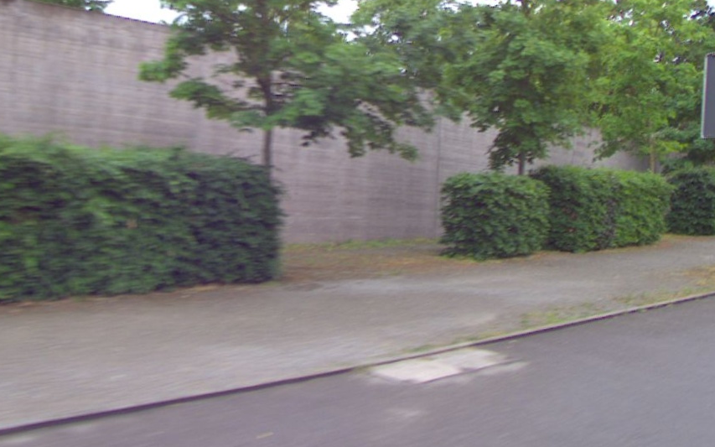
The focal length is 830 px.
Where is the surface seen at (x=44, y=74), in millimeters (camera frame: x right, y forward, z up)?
(-5553, 14162, 2577)

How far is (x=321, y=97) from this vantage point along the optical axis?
1098cm

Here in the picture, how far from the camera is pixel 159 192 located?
10.1 metres

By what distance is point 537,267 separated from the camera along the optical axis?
15967 millimetres

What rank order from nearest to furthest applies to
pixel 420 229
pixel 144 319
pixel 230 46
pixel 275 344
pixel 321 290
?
pixel 275 344
pixel 144 319
pixel 321 290
pixel 230 46
pixel 420 229

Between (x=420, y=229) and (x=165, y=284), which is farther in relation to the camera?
(x=420, y=229)

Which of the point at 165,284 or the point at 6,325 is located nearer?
the point at 6,325

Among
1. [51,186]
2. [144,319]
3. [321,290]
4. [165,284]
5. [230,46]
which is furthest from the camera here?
[230,46]

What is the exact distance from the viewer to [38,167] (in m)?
8.85

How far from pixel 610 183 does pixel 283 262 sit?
894 cm

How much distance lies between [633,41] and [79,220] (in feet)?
63.8

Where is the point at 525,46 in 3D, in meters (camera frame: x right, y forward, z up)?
(3.30, 17.63, 3.44)

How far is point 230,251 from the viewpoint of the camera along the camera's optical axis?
11.3m

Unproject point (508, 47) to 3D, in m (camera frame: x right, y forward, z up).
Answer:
(3.05, 18.16, 3.53)

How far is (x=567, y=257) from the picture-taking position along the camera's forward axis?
18.1m

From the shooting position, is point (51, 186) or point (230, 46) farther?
point (230, 46)

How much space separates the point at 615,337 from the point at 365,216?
11.4 meters

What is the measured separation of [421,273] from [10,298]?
6990 millimetres

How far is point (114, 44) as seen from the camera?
1503 cm

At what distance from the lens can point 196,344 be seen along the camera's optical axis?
7126 millimetres

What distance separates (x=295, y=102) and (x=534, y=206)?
26.9 feet

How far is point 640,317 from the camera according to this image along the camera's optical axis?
10390mm

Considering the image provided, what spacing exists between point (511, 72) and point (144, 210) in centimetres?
1178
